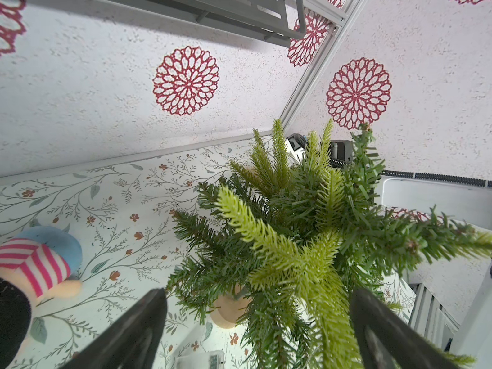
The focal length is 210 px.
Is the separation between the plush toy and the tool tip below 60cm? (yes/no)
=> yes
